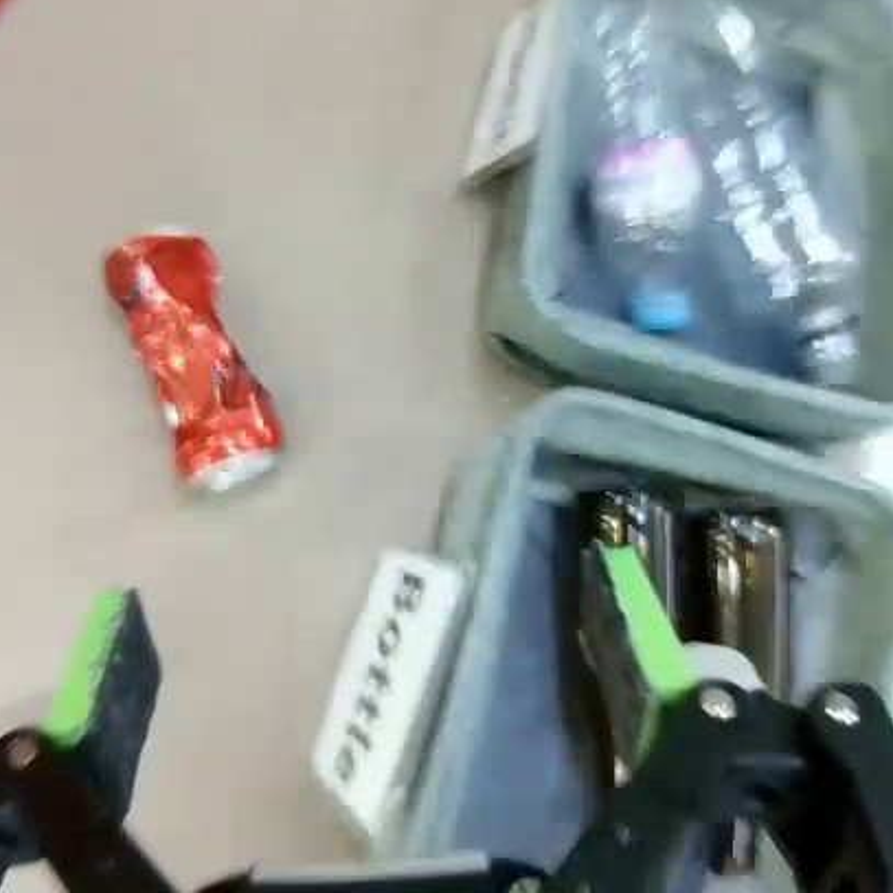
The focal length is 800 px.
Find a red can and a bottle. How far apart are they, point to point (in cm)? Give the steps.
Red can: pixel (165, 273), depth: about 36.4 cm
Bottle: pixel (648, 181), depth: about 37.4 cm
Difference in the image plane: about 24.4 cm
Depth difference = 37.4 - 36.4 = 1.0 cm
Total distance = sqrt(difference in the image plane^2 + depth difference^2) = sqrt(24.4^2 + 1.0^2) = 24.4 cm
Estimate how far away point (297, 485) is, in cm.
38.6
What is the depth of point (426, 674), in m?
0.306
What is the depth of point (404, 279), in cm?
41.6
